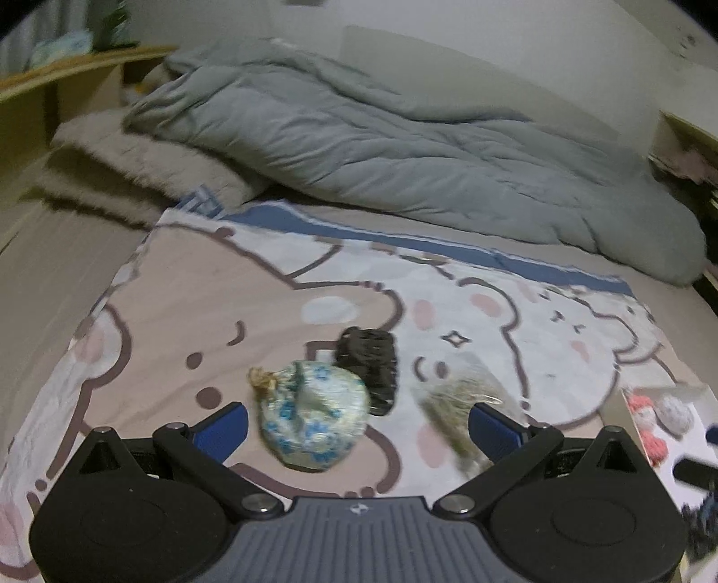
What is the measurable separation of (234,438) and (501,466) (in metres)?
0.098

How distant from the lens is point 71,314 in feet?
1.018

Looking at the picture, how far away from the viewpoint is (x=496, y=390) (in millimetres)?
305

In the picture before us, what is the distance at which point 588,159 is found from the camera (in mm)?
817

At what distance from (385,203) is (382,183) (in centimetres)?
4.1

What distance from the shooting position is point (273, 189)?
25.28 inches

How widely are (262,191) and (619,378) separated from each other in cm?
72.0

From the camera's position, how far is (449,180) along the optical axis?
2.035 ft

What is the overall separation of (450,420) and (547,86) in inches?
49.74

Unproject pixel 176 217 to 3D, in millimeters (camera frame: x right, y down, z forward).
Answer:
(-259, -157, 408)

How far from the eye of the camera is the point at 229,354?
0.325 m

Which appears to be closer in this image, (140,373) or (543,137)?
(140,373)

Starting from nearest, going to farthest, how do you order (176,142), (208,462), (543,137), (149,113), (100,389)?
(208,462), (100,389), (149,113), (176,142), (543,137)

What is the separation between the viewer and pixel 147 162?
0.419 metres

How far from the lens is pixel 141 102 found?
14.20 inches

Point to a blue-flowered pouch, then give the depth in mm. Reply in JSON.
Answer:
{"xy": [314, 419], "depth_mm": 257}

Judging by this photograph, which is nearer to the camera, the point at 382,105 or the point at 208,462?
the point at 208,462

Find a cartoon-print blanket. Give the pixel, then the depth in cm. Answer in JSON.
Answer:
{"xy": [269, 287], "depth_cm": 40.3}

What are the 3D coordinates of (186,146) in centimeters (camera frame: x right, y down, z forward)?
(-29.5, -31.0, 45.8)
